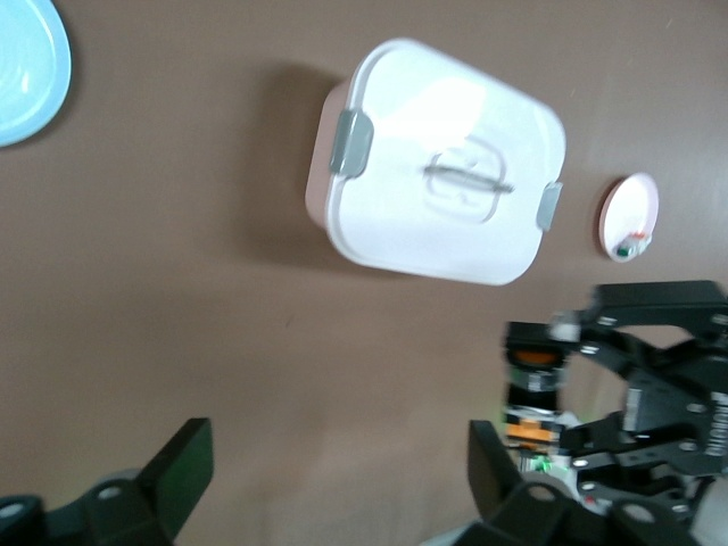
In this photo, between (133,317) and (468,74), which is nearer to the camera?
(468,74)

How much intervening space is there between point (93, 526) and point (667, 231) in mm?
1234

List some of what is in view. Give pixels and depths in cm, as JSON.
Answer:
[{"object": "box", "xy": [438, 183], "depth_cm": 50.4}, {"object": "switch", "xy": [535, 388], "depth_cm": 25.9}]

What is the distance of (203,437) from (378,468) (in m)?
0.70

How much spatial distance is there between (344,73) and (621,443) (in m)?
0.52

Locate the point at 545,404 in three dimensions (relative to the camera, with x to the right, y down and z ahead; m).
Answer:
(0.106, 0.076, 0.262)

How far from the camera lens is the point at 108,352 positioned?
20.59 inches

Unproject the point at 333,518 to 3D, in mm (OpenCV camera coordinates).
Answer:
(-59, 418, 762)

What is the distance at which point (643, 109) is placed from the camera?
34.88 inches

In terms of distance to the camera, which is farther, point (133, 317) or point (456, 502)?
point (456, 502)

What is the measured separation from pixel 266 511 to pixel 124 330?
37.2 centimetres

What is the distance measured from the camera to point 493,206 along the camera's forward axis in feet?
1.81

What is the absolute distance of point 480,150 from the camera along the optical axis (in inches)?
20.55

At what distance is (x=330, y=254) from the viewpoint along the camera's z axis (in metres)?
0.63

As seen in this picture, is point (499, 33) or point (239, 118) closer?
point (239, 118)

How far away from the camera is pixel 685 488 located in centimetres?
25.6

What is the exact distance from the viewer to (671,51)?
882 mm

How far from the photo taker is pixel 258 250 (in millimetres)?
580
